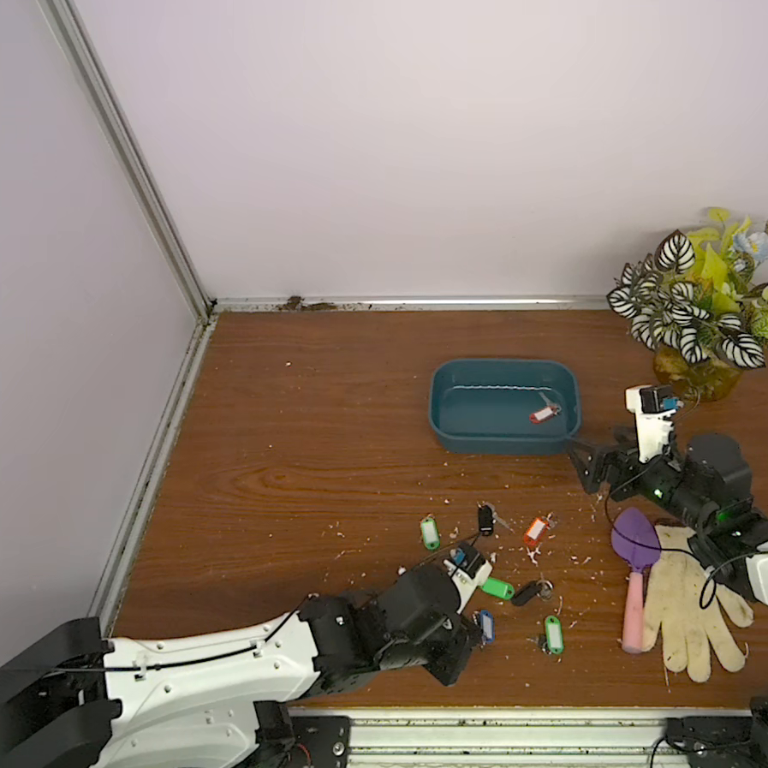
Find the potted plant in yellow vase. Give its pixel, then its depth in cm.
(698, 301), 91.0 cm
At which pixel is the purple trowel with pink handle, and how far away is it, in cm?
(637, 537), 90.8 cm
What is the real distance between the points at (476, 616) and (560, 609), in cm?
11.8
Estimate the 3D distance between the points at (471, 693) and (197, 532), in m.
0.466
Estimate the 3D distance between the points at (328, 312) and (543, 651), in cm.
75.3
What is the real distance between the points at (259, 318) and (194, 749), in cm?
84.3
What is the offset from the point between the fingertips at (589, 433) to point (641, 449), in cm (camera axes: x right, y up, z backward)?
4.5, -0.8, 9.3
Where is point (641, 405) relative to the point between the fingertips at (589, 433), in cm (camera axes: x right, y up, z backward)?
4.5, 4.6, 9.2
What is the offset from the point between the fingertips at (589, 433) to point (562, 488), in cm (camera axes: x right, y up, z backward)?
-1.6, -10.3, -13.4
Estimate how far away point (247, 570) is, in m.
0.913
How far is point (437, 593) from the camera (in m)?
0.636
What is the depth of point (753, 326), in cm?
91.9
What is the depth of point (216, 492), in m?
0.994
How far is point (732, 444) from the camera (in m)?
0.674
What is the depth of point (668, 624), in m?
0.842
